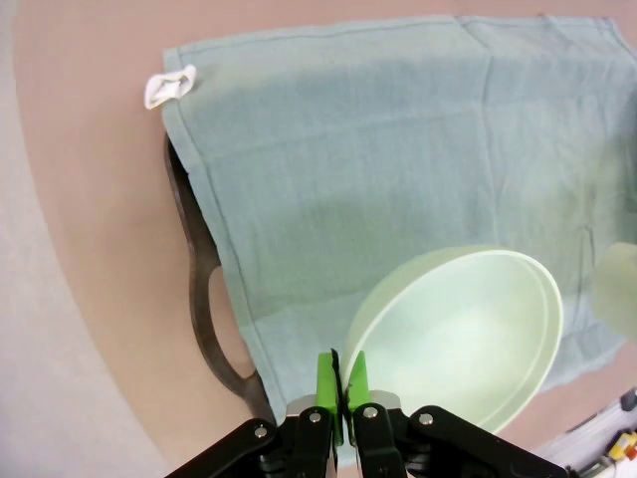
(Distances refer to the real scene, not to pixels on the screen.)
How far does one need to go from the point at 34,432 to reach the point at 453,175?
481 mm

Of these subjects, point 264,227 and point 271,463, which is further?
point 264,227

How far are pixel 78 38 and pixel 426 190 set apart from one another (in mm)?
263

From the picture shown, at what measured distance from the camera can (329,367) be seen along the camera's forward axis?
132 mm

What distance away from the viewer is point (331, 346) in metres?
0.26

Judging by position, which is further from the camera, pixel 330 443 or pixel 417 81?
pixel 417 81

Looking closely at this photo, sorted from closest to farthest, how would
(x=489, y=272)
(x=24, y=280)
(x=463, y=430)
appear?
(x=463, y=430), (x=489, y=272), (x=24, y=280)

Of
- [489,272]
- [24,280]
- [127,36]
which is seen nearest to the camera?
[489,272]

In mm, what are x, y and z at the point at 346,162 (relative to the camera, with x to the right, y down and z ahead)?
(17, -50, 218)

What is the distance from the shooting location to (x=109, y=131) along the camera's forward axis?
0.663ft

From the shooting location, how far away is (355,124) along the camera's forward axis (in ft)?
0.69

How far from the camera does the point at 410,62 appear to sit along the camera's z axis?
188mm

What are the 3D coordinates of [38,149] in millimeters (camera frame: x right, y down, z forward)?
(-200, -68, 197)

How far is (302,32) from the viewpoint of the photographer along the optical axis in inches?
7.79

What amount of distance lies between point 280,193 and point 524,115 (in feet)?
0.61

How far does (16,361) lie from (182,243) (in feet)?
0.74

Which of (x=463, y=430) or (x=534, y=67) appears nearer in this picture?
(x=463, y=430)

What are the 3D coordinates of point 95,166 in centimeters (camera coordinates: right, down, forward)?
(-15.0, -5.2, 20.7)

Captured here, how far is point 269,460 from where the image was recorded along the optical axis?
0.303ft

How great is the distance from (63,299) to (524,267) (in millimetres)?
306

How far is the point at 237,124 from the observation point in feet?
0.63

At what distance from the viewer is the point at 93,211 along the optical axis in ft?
0.71

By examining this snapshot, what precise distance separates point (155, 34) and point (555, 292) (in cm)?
27.0
